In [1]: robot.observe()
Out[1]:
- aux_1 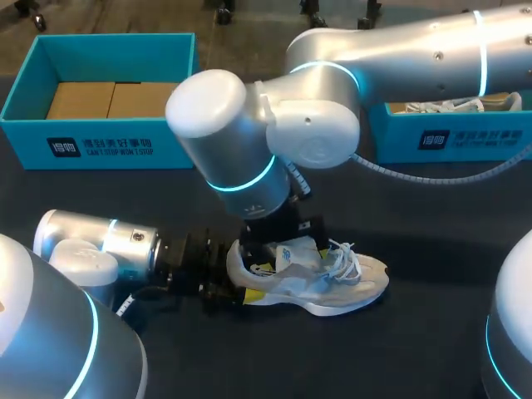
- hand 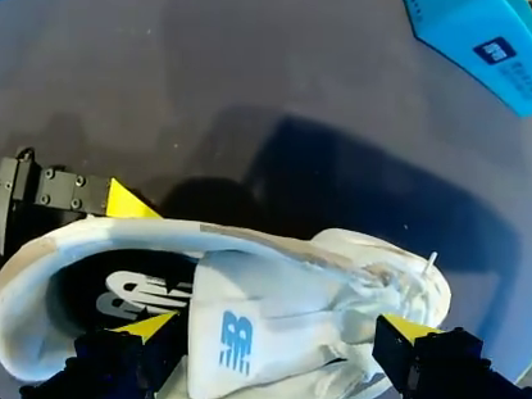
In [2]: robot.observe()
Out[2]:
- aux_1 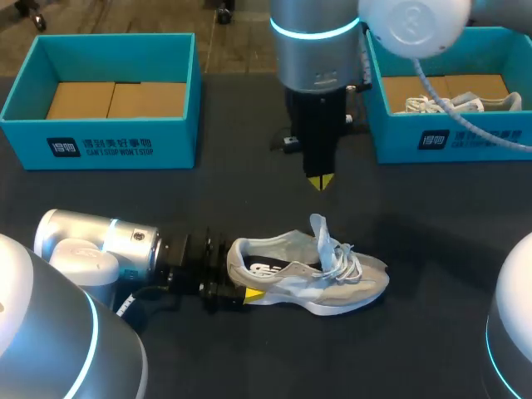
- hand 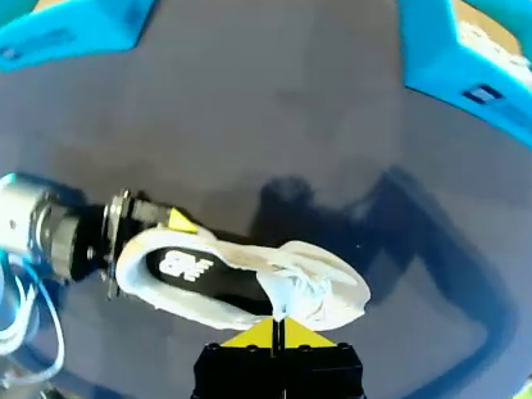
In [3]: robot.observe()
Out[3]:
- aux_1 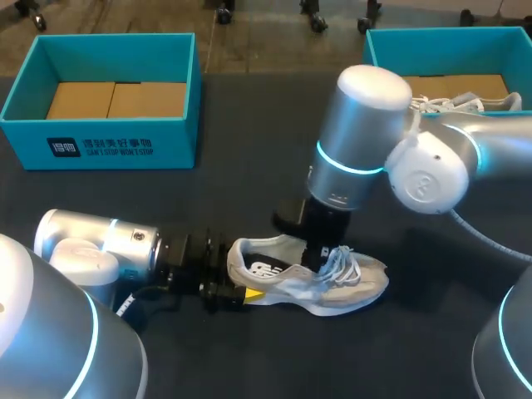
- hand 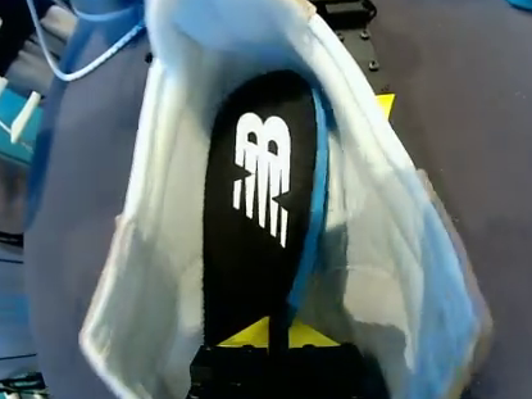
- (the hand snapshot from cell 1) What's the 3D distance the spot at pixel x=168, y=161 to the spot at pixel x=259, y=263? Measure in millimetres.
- roughly 112 millimetres
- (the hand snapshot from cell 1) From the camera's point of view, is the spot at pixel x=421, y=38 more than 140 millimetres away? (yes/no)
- yes
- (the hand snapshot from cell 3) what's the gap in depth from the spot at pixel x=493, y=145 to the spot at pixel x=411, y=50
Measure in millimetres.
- roughly 31 millimetres
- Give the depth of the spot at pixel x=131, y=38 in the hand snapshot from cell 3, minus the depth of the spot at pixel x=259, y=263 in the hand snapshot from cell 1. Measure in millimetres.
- 157 millimetres
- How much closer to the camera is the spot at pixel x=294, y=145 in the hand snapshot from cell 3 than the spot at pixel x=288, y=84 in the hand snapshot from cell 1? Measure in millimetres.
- 101 millimetres
